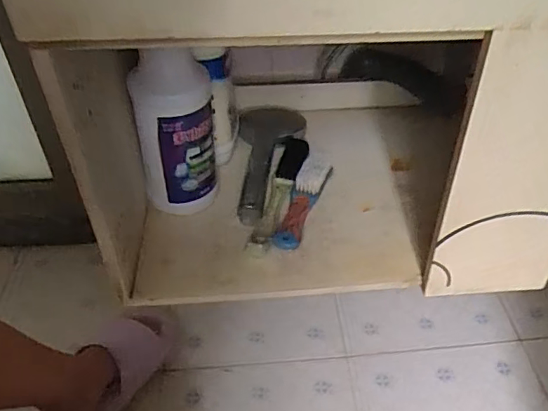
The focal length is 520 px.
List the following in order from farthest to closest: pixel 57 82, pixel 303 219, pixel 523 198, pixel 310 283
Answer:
pixel 303 219 → pixel 310 283 → pixel 523 198 → pixel 57 82

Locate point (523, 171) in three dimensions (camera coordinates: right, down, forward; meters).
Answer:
(0.216, -0.029, 0.440)

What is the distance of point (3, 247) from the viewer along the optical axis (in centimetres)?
104.9

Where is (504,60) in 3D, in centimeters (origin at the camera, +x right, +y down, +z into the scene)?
(16.7, -10.5, 37.1)

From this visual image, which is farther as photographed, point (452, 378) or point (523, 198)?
point (452, 378)

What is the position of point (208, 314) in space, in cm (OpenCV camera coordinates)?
(-11.0, 18.5, 89.7)

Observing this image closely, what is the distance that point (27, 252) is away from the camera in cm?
104.5

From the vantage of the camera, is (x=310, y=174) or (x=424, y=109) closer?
(x=310, y=174)

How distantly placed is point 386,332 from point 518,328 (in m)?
0.229

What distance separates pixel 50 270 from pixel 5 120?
0.284 m

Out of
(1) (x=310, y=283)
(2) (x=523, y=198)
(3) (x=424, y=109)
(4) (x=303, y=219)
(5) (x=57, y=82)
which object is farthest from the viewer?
(3) (x=424, y=109)

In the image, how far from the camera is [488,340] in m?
0.875

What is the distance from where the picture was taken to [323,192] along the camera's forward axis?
2.086ft

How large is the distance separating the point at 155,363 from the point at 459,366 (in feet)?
1.625

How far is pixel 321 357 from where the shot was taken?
34.32 inches

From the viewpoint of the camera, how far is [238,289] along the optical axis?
543 mm

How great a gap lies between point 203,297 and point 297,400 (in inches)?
13.97

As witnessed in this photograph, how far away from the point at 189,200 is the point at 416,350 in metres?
0.494

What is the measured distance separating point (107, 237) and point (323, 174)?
10.68 inches

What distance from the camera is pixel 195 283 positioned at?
552 millimetres

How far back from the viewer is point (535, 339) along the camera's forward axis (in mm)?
868

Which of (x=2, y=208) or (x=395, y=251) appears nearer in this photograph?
(x=395, y=251)

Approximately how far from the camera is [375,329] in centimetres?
90.7
